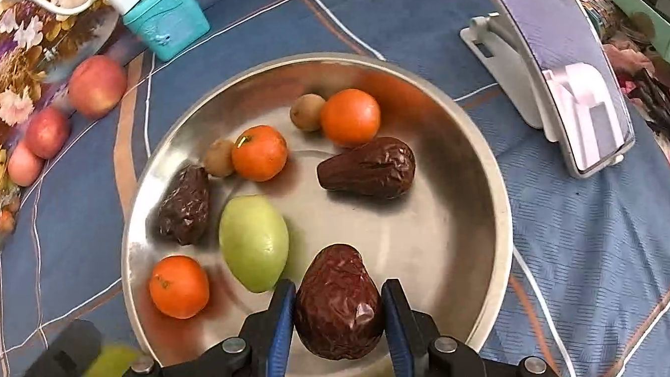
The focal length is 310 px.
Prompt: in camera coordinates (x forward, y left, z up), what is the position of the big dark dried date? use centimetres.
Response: [10.1, -0.2, -3.4]

